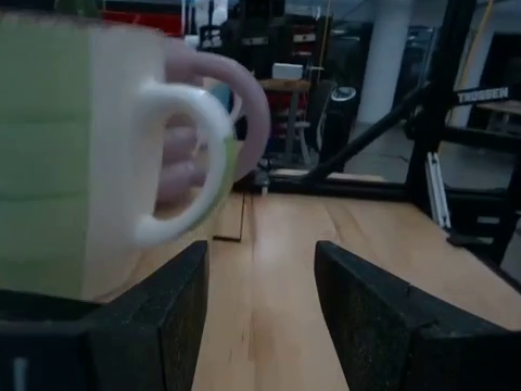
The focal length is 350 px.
<question>Could you tell me the side and height adjustment to line the gripper up with the green mug at (5, 163)?
Options: left by 7.8 cm; down by 3.0 cm | right by 7.8 cm; up by 3.0 cm | right by 7.8 cm; down by 3.0 cm | left by 7.8 cm; up by 3.0 cm</question>
<answer>left by 7.8 cm; up by 3.0 cm</answer>
<question>How distant is the white handle at (220, 133) from the gripper fingertips?
Options: 2.0 cm | 4.3 cm</question>
<answer>4.3 cm</answer>
